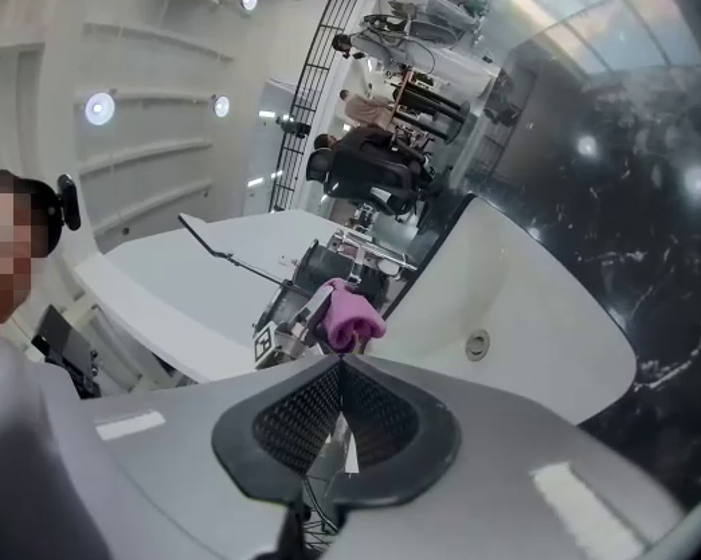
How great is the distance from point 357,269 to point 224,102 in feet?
19.954

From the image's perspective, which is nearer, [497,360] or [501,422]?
[501,422]

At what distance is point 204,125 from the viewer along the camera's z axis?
3529 millimetres

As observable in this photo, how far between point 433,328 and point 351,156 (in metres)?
1.277

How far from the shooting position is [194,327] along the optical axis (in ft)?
3.096

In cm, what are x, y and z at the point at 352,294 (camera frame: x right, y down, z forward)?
(0.3, 2.5, 33.8)

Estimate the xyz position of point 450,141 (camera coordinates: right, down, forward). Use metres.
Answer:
(1.139, -1.513, 1.847)

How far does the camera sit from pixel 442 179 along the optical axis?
1.609 m

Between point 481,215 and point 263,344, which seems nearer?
point 481,215

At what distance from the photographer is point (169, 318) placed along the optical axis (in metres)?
0.902

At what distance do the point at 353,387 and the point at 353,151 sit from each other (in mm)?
1467

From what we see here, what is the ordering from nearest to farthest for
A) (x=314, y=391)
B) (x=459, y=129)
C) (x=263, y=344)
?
(x=314, y=391)
(x=263, y=344)
(x=459, y=129)

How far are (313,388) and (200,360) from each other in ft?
3.679

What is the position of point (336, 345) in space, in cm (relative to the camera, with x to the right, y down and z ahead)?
(-2.2, 10.4, 31.6)

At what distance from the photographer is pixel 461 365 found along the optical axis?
1.204ft

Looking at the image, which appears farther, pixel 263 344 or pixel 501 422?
pixel 263 344

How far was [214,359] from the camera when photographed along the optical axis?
0.891 meters

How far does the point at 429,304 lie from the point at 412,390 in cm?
35.5

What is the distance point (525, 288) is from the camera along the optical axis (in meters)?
0.266

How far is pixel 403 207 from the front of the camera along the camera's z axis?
154.3 centimetres

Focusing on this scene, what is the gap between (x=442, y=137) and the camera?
1984 millimetres

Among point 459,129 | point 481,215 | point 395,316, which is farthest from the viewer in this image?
point 459,129

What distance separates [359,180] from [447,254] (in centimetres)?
128.9
